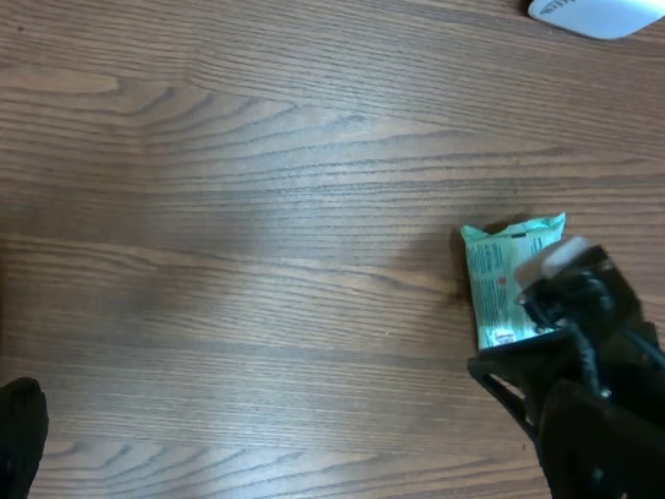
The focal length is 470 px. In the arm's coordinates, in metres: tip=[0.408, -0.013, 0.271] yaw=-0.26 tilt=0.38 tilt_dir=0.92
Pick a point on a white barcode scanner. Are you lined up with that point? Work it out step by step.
White barcode scanner: pixel (605, 7)
Spot straight below the gripper: (232, 245)
Gap right in the picture ~ 0.268 m
Gap up in the picture ~ 0.180 m
Picture right, in the arm's axes = (cos(yaw), sin(yaw)) = (cos(-0.26), sin(-0.26)) = (0.966, -0.257)
Picture up, in the arm's axes = (-sin(yaw), cos(yaw)) = (0.257, 0.966)
Move = gap right * picture right + gap up * picture up = 0.268 * (0.966, -0.257) + 0.180 * (0.257, 0.966) = (0.305, 0.105) m
Goal = tip + move = (0.408, -0.013) + (0.305, 0.105) = (0.713, 0.092) m
Distance to move = sqrt(0.305**2 + 0.105**2) = 0.323 m
Lined up (within 0.02 m)? 0.323 >= 0.02, so no
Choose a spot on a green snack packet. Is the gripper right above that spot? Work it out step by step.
Green snack packet: pixel (502, 250)
Spot straight below the gripper: (232, 245)
Gap right in the picture ~ 0.215 m
Gap up in the picture ~ -0.003 m
Picture right, in the arm's axes = (cos(yaw), sin(yaw)) = (cos(-0.26), sin(-0.26)) = (0.966, -0.257)
Picture up, in the arm's axes = (-sin(yaw), cos(yaw)) = (0.257, 0.966)
Move = gap right * picture right + gap up * picture up = 0.215 * (0.966, -0.257) + (-0.003) * (0.257, 0.966) = (0.207, -0.058) m
Goal = tip + move = (0.408, -0.013) + (0.207, -0.058) = (0.615, -0.071) m
Distance to move = sqrt(0.207**2 + (-0.058)**2) = 0.215 m
Lined up (within 0.02 m)? 0.215 >= 0.02, so no
